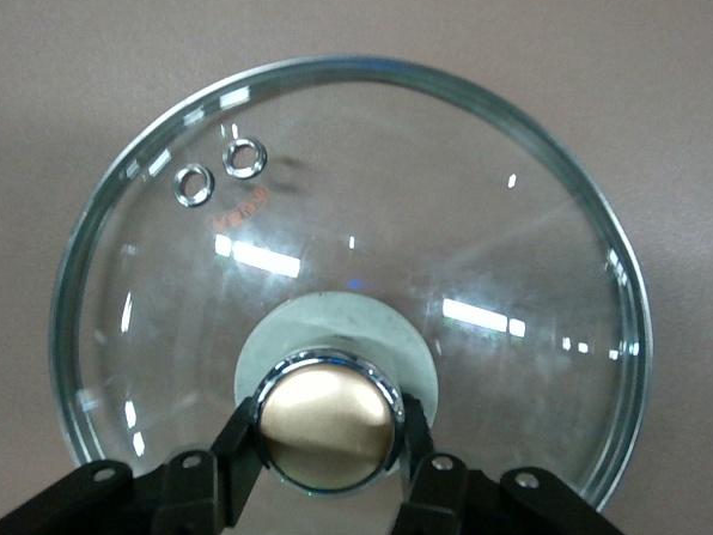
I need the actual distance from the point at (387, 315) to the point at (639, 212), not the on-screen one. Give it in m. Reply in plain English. It's about 0.113 m.
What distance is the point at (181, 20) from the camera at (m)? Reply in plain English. It's 0.190 m away.
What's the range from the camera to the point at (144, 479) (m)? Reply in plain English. Roughly 0.116 m from the viewpoint.
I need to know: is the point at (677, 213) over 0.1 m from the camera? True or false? true
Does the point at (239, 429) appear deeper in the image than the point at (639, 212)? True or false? false
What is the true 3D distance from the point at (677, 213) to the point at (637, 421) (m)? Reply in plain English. My estimate is 0.087 m.
